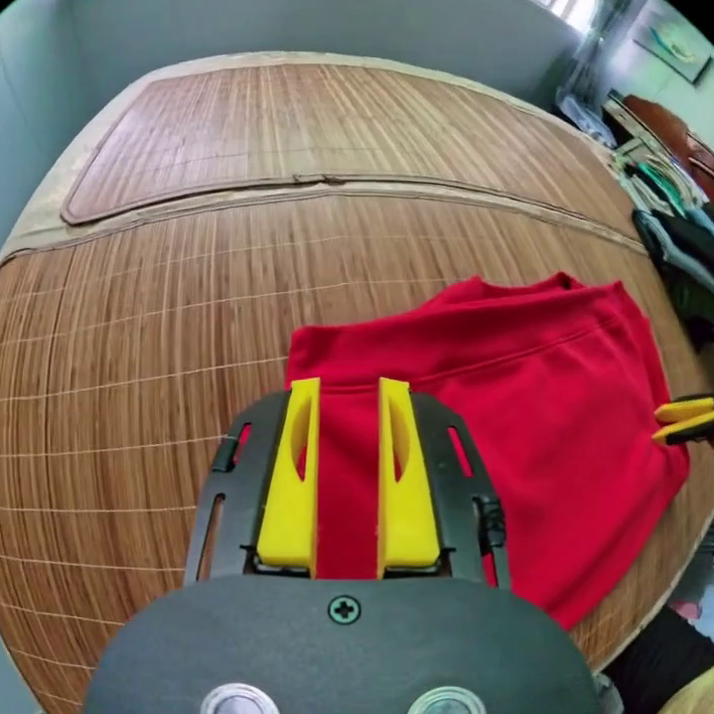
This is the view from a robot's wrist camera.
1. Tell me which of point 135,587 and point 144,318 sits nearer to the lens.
point 135,587
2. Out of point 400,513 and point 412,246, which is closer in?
point 400,513
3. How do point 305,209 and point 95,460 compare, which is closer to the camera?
point 95,460
